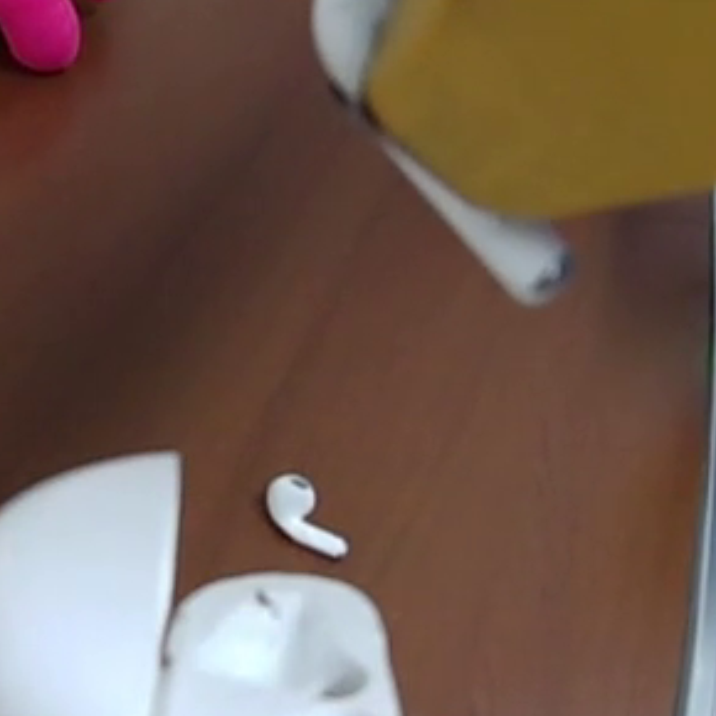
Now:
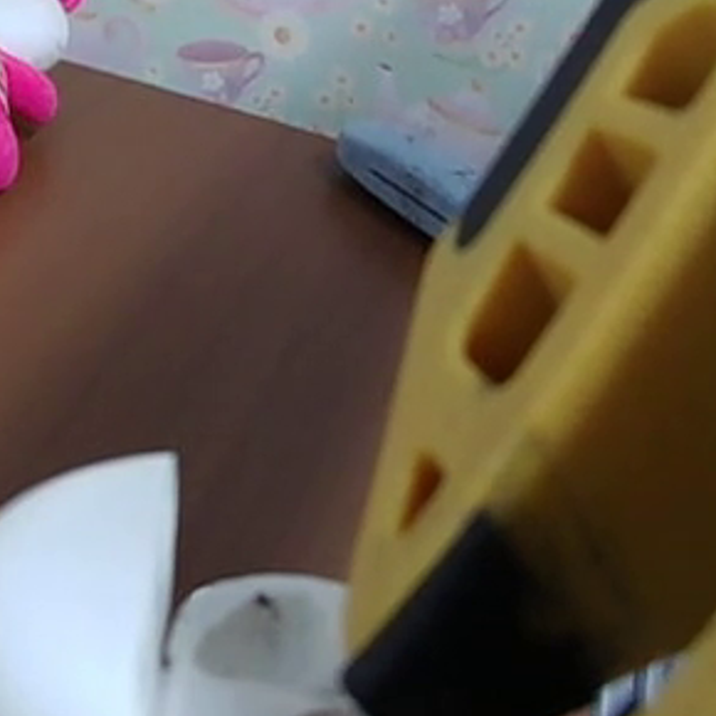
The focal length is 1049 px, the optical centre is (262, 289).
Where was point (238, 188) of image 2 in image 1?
[310, 59]
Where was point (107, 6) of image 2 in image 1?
out of view
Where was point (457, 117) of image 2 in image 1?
out of view
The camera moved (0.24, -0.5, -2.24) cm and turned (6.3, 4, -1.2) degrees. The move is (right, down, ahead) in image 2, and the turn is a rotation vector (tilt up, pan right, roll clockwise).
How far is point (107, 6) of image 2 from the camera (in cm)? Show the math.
In image 1: out of view, so can't triangulate
Depth ≈ 78.2 cm
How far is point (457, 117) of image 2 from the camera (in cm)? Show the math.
In image 1: out of view, so can't triangulate
Depth ≈ 73.3 cm
